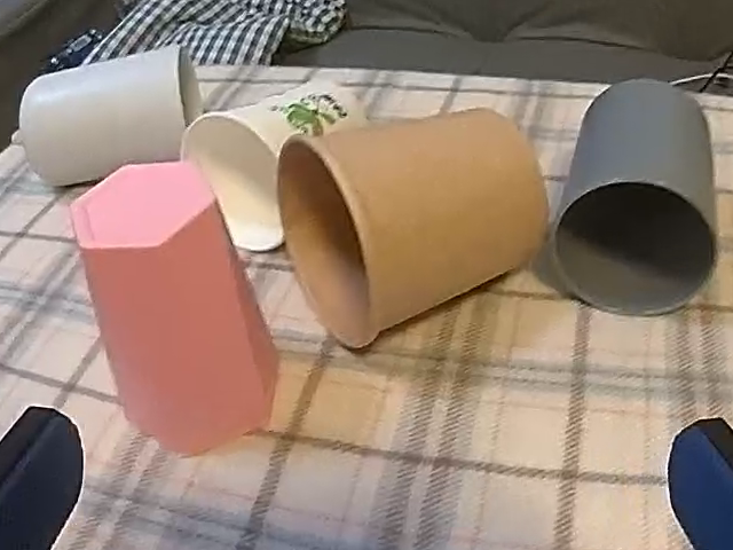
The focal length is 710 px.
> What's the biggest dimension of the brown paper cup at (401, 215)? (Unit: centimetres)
I'd put the brown paper cup at (401, 215) at 11.7 cm.
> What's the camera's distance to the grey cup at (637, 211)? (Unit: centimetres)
That's 33.7 cm.
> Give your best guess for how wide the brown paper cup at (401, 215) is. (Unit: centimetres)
I'd put it at 7.2 cm.
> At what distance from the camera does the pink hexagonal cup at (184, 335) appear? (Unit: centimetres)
It's 22.6 cm away.
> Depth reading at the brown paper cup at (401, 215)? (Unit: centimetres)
Roughly 24.9 cm.
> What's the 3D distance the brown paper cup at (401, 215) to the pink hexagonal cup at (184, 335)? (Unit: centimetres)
8.5 cm or so.
